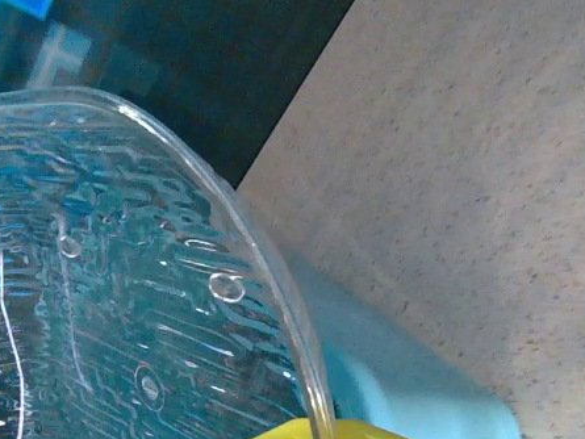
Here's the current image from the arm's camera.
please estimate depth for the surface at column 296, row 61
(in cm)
The depth is 56.1 cm.
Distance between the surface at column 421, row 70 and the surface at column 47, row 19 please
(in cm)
31.7 cm
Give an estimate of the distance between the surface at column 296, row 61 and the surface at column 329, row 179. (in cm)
Approximately 14.6 cm.
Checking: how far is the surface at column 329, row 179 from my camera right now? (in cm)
That's 50.2 cm.
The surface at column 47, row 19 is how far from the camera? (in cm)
Somewhere near 45.2 cm.
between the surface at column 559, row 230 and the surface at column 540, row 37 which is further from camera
That would be the surface at column 540, row 37.
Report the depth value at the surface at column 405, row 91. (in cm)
The surface at column 405, row 91 sits about 45.8 cm away.
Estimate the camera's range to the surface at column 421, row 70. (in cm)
About 45.0 cm.
